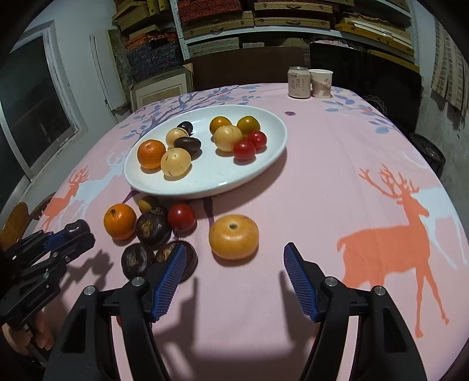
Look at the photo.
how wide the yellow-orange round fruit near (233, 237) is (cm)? A gripper closing on the yellow-orange round fruit near (233, 237) needs an opening of about 4 cm.
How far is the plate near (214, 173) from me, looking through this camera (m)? The estimated depth of the plate near (214, 173) from the camera is 0.24 m.
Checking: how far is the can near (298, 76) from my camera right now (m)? The distance from the camera to the can near (298, 76) is 0.38 m.
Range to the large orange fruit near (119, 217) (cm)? Looking through the camera, the large orange fruit near (119, 217) is about 17 cm away.
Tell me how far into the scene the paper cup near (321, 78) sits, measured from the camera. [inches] In this image, the depth of the paper cup near (321, 78) is roughly 15 in.
